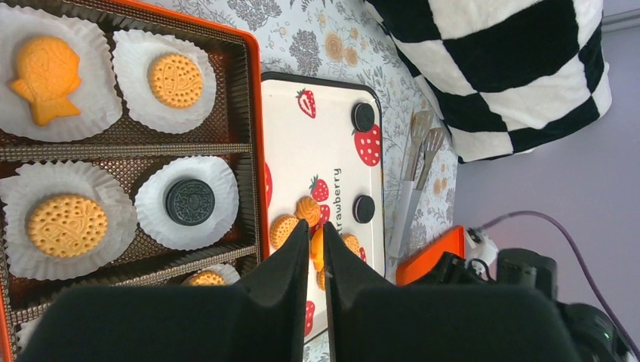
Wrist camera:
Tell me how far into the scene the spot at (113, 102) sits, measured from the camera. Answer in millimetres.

about 262 millimetres

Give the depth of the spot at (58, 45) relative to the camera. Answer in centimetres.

about 23.0 centimetres

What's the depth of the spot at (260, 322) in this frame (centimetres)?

about 4.6 centimetres

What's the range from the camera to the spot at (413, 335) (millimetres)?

about 32 millimetres

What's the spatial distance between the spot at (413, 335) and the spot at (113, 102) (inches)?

about 11.9 inches

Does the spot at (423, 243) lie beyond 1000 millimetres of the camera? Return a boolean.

false

